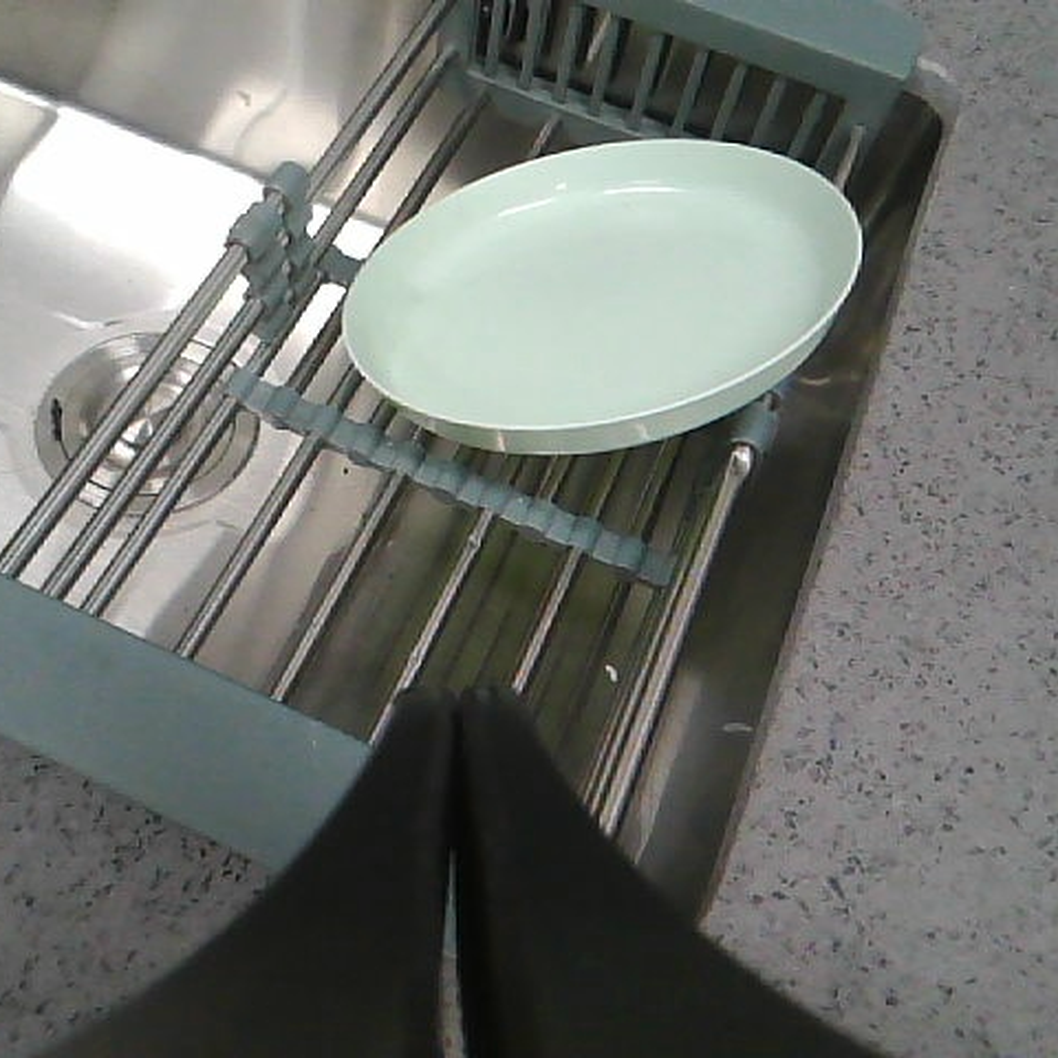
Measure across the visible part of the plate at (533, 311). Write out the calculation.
Physical size: about 17.7 cm
Opposite edges: (348, 348), (861, 246)
Apparent size = sqrt((861 - 348)^2 + (348 - 246)^2) = 523 px
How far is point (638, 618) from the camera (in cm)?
36.6
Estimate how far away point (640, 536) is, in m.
0.38
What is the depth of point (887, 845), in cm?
26.8
